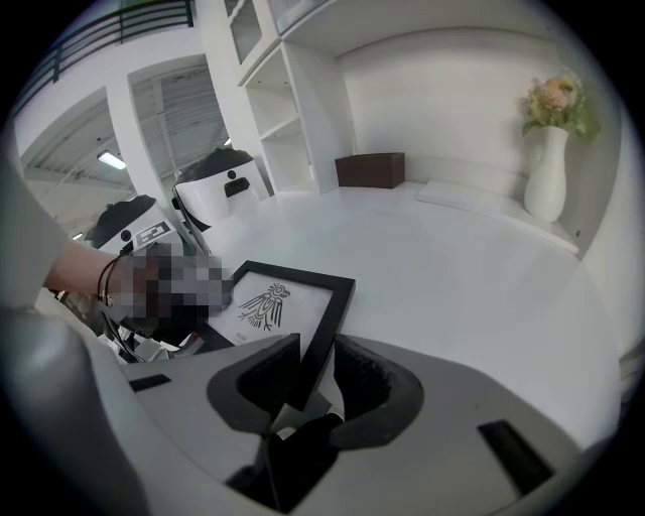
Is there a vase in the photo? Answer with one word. Yes
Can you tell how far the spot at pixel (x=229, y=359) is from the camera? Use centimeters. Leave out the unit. 6.1
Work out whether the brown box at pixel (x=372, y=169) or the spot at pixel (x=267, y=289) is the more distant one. brown box at pixel (x=372, y=169)
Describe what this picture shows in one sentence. A wide-angle view over a gripper's black jaws shows a framed bird drawing at a white tabletop, with a person's hand beside it, a brown box and flowers in a white vase farther back, and white machines at the left.
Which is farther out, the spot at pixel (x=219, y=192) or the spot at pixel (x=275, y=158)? spot at pixel (x=219, y=192)
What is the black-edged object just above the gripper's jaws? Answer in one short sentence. It is a black picture frame holding a drawing of a bird.
